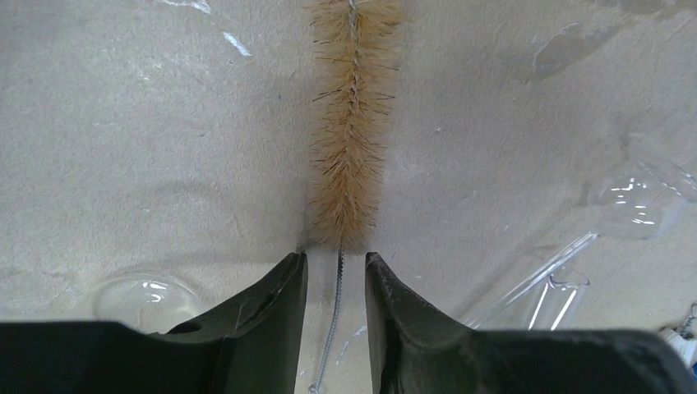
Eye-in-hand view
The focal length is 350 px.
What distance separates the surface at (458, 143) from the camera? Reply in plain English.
By my estimate, the surface at (458, 143) is 13.9 centimetres from the camera.
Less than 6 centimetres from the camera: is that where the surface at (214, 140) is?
No
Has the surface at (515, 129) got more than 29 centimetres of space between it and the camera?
No
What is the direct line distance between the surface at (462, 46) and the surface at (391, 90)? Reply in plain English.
As the crow flies, the surface at (462, 46) to the surface at (391, 90) is 2.9 centimetres.
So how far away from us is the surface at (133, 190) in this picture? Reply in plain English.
The picture puts the surface at (133, 190) at a depth of 13.0 centimetres.
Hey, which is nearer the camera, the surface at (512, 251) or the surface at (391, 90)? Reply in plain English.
Comparing the surface at (512, 251) and the surface at (391, 90), the smaller distance from the camera belongs to the surface at (391, 90).
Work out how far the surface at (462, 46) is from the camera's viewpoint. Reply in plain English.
The distance from the camera to the surface at (462, 46) is 12.3 centimetres.
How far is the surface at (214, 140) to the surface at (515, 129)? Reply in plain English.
Between the surface at (214, 140) and the surface at (515, 129), the distance is 11.5 centimetres.
